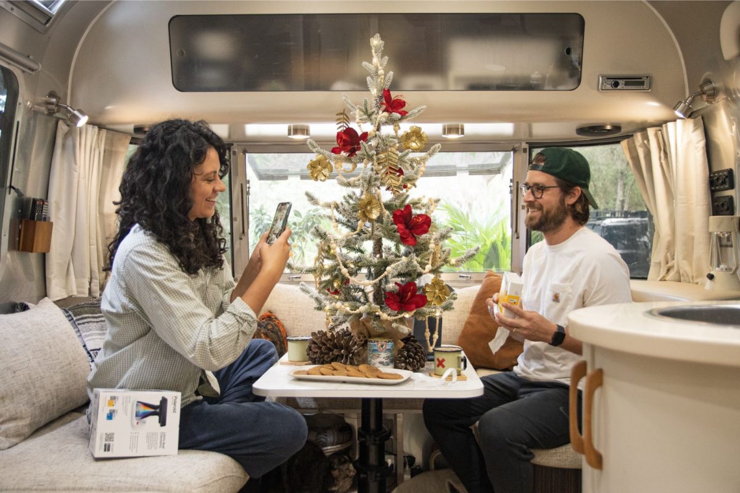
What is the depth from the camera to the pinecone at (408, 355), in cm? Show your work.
Edges: (411, 334), (411, 371)
Actual size across the line of sight ~ 12.4 cm
Size in the image = 371 - 334 = 37 px
Focal length ~ 640 px
Depth = focal length * actual size / size in the image = 640 * 12.4 / 37 = 214.5 cm
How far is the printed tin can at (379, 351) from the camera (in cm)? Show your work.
Edges: (380, 338), (380, 367)
Actual size across the line of sight ~ 9.9 cm
Size in the image = 367 - 338 = 29 px
Depth = focal length * actual size / size in the image = 640 * 9.9 / 29 = 218.5 cm
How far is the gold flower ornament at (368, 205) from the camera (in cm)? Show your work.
Edges: (369, 192), (369, 221)
Actual size across the line of sight ~ 9.8 cm
Size in the image = 221 - 192 = 29 px
Depth = focal length * actual size / size in the image = 640 * 9.8 / 29 = 216.3 cm
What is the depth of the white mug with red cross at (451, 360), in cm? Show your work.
Edges: (434, 360), (466, 360)
Actual size across the line of sight ~ 10.6 cm
Size in the image = 466 - 434 = 32 px
Depth = focal length * actual size / size in the image = 640 * 10.6 / 32 = 212.0 cm
